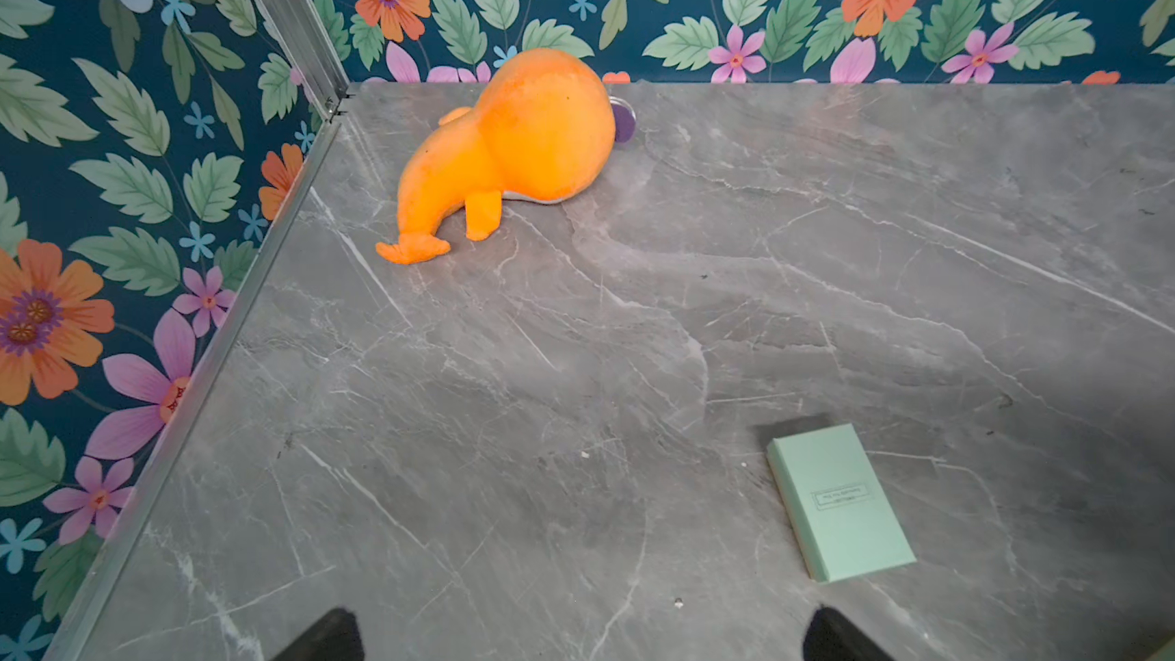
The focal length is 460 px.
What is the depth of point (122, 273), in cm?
36.2
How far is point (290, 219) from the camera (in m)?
0.448
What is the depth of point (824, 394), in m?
0.329
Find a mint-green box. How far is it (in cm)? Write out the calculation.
Pixel: (851, 537)
Opposite edges: (791, 520), (881, 486)
Apparent span = sqrt((881 - 791)^2 + (520 - 486)^2) = 96 px
Real span: about 5.5 cm
Depth = focal length * real span / apparent span = 460 * 5.5 / 96 = 26.4 cm
